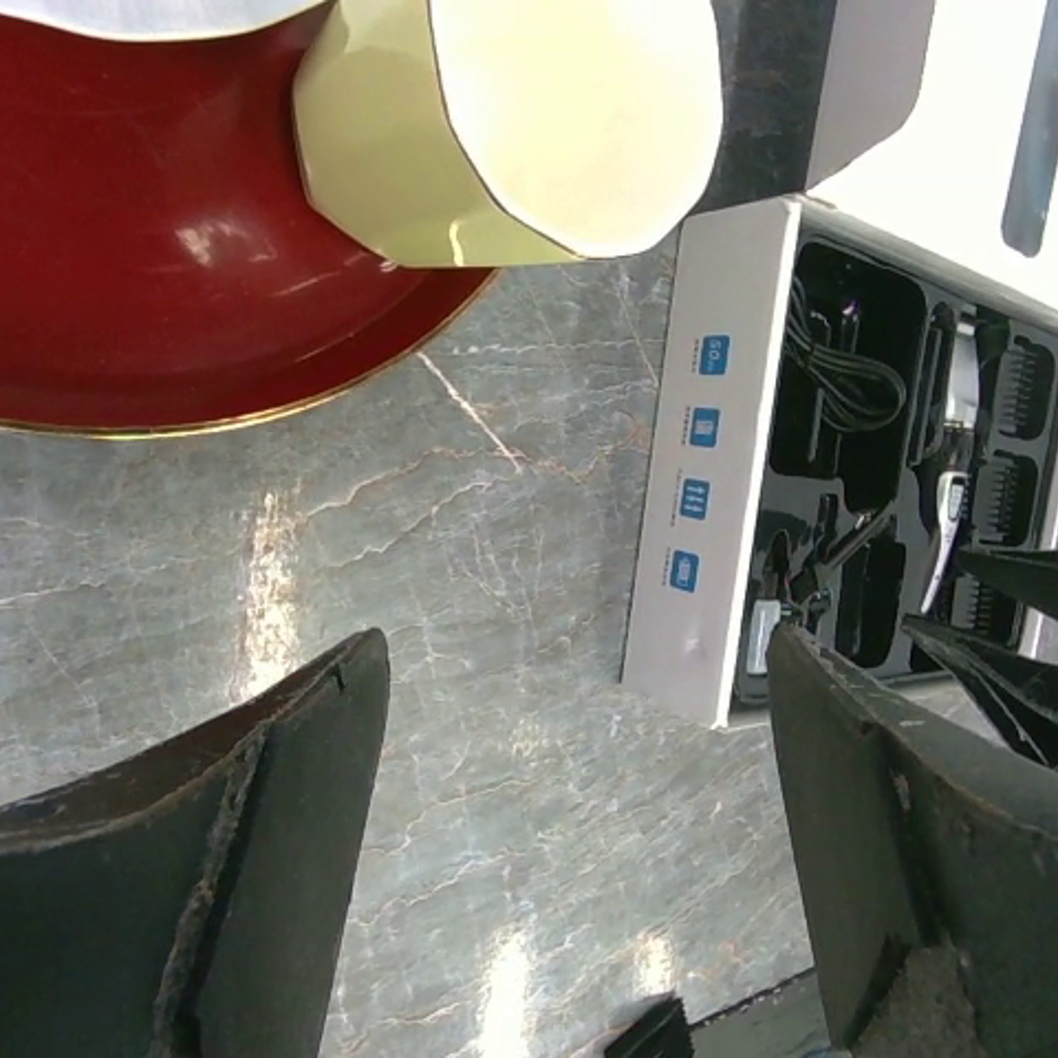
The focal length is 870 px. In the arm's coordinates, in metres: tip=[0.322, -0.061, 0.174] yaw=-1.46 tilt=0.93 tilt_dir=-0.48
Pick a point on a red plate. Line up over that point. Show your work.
Red plate: pixel (100, 252)
Going straight down, the gripper lands at: (275, 529)
Offset right in the image ~ -0.046 m
Offset up in the image ~ 0.082 m
Image right, in the arm's axes = (cos(yaw), sin(yaw)) = (cos(-1.46), sin(-1.46)) = (0.111, -0.994)
Image up, in the arm's axes = (-sin(yaw), cos(yaw)) = (0.994, 0.111)
Move = offset right * image right + offset up * image up = -0.046 * (0.111, -0.994) + 0.082 * (0.994, 0.111) = (0.076, 0.055) m
Goal = tip + move = (0.322, -0.061) + (0.076, 0.055) = (0.398, -0.006) m
Distance to move = sqrt(0.076**2 + 0.055**2) = 0.094 m
Already lined up (within 0.02 m)? 0.094 >= 0.02, so no
